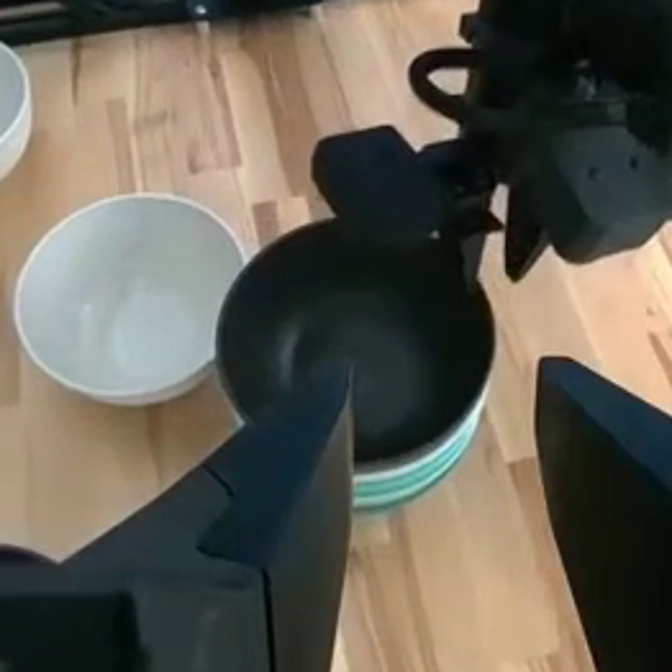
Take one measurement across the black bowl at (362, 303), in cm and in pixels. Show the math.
True size ≈ 14.9 cm
Opposite edges: (222, 317), (488, 375)
Size in the image = √((488 − 222)² + (375 − 317)²) = 272 px
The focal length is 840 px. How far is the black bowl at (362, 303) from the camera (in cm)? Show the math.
Distance from the camera = focal length × true size ÷ size in the image = 840 × 14.9 ÷ 272 = 46.0 cm
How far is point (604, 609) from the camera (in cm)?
8.3
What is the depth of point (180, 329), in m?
0.603
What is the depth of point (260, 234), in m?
0.664
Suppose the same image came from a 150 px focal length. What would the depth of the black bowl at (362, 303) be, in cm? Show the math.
Distance from the camera = focal length × true size ÷ size in the image = 150 × 14.9 ÷ 272 = 8.2 cm
